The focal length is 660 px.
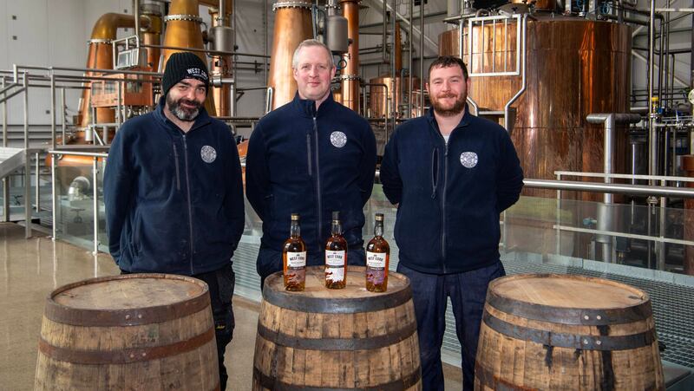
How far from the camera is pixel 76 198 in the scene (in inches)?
251

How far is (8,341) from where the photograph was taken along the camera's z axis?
363cm

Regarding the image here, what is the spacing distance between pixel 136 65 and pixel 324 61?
667cm

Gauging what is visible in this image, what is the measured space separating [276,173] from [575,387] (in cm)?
126

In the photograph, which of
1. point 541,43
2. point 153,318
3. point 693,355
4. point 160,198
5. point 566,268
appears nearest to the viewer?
point 153,318

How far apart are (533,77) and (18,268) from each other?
4.97m

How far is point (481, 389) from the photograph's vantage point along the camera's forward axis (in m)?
1.85

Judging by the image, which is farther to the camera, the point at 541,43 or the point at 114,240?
the point at 541,43

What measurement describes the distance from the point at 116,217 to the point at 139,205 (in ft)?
0.34

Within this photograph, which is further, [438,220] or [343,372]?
[438,220]

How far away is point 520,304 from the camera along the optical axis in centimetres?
173

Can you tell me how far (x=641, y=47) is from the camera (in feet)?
46.3

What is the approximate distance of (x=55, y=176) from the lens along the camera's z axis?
666 cm

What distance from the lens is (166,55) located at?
30.0ft

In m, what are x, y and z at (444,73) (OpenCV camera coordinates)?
(0.34, -0.43, 2.31)

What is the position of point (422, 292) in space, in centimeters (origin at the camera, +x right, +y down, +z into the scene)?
(27, 35, 236)

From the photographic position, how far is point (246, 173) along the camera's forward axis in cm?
251

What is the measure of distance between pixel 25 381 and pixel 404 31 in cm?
1622

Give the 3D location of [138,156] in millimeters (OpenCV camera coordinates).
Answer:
(-708, -133, 2254)

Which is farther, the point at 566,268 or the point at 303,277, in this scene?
the point at 566,268

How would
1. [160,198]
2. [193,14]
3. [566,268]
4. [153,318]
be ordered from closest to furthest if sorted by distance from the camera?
[153,318], [160,198], [566,268], [193,14]

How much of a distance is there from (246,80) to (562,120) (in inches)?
475

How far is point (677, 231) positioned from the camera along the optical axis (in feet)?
9.88
